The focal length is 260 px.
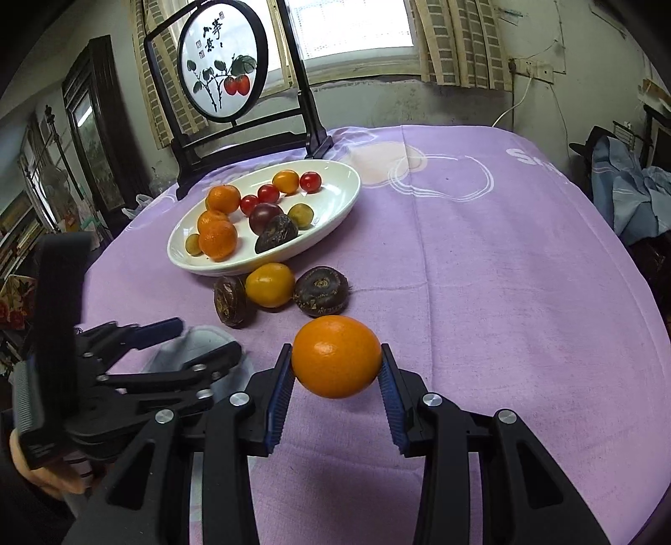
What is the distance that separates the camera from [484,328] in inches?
6.29

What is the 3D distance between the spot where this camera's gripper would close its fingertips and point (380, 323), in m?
0.064

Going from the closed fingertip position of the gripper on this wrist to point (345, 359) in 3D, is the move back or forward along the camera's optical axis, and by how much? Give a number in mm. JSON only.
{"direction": "back", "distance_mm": 33}

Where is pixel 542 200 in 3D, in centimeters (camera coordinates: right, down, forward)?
(26.0, -10.8, 23.6)

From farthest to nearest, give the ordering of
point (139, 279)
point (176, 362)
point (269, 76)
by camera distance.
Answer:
point (269, 76)
point (139, 279)
point (176, 362)

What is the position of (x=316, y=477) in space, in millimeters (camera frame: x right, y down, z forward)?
(-12, 109, 117)

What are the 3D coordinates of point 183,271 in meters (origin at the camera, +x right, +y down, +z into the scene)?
(-0.193, -0.018, 0.284)

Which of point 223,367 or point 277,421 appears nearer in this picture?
point 277,421

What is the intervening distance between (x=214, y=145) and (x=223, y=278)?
4.179 ft

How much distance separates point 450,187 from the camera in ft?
0.932

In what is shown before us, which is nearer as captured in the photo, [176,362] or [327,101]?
[176,362]

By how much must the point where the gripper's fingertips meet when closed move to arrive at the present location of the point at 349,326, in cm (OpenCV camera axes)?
(0.4, -2.0, -2.4)

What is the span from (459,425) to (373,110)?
1.126 metres

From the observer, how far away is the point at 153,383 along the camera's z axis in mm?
102

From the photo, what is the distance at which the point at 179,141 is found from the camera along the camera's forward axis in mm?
466

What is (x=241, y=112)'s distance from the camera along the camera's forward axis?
0.400 m

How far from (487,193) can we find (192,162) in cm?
64.3

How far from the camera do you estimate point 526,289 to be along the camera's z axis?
169mm

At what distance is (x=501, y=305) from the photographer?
0.549 ft

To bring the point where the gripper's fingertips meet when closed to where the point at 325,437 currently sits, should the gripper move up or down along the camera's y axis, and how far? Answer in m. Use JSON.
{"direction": "down", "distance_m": 0.054}

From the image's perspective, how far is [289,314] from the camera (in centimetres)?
20.7

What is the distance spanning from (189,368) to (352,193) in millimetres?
239

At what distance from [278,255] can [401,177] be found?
0.211m

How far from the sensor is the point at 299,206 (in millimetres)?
265

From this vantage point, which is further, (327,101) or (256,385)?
(327,101)

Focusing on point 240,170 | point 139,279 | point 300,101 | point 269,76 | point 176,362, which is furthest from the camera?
point 269,76
